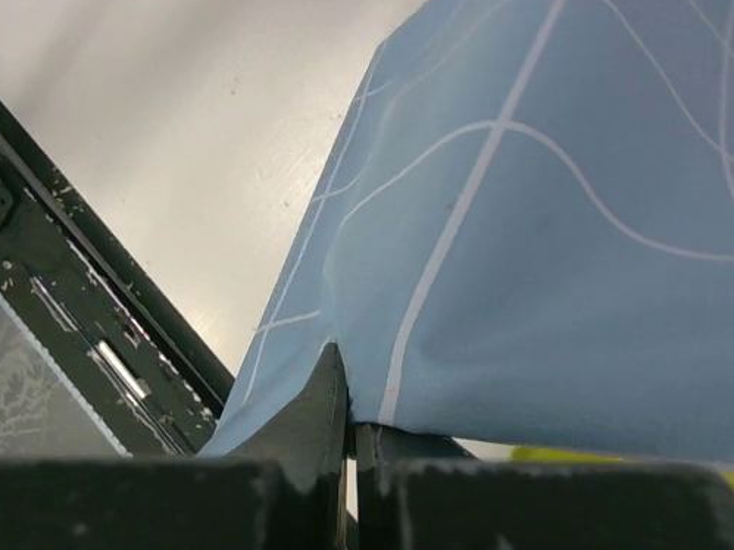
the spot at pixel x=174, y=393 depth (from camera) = 536 millimeters
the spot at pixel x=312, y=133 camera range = 440 millimeters
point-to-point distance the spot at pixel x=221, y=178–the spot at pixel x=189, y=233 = 59 millimeters
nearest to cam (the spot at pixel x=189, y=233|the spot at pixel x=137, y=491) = The spot at pixel x=137, y=491
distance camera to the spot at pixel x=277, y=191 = 460 millimeters
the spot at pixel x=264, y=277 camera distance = 480 millimeters
